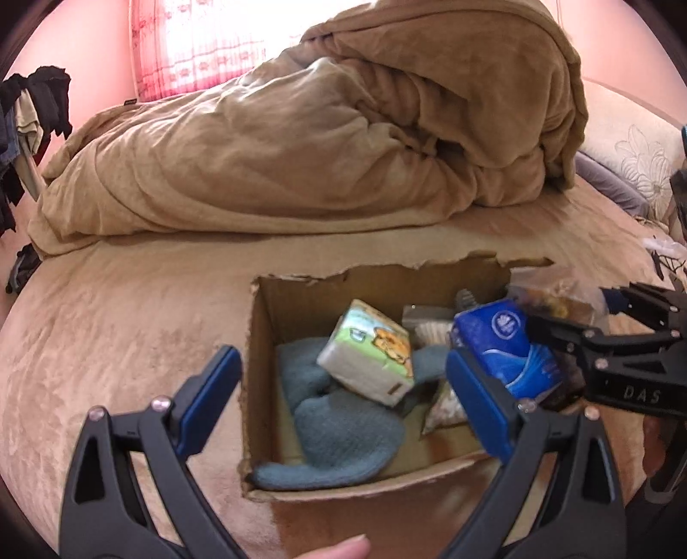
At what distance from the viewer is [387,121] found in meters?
0.306

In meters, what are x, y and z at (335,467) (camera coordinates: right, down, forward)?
(-0.003, 0.085, 0.097)

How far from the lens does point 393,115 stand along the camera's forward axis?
302 mm

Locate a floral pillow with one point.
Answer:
(644, 168)

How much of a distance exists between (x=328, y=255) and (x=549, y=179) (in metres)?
0.636

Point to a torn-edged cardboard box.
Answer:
(257,379)

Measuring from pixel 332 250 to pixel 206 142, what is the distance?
0.697ft

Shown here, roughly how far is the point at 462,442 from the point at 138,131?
0.560m

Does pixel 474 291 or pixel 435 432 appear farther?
pixel 474 291

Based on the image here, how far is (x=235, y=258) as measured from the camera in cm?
28.7

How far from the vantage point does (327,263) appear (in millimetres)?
280

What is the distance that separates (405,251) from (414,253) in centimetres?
1.1

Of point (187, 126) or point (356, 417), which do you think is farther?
point (187, 126)

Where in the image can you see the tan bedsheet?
[107,323]

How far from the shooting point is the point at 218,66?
1.646 metres

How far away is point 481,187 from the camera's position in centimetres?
34.9

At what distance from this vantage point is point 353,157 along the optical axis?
279mm

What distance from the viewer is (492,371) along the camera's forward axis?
4.88 inches

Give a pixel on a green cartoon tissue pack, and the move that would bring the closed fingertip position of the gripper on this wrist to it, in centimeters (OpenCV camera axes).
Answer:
(369, 353), offset (1.4, 0.1, -0.8)

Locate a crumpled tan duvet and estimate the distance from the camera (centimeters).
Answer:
(322, 142), 26.3 centimeters

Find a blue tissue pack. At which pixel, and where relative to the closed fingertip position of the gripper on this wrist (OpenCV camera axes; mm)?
(511, 348), offset (103, 8, 1)

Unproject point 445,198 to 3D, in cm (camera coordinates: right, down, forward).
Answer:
(14.7, -11.3, 34.2)
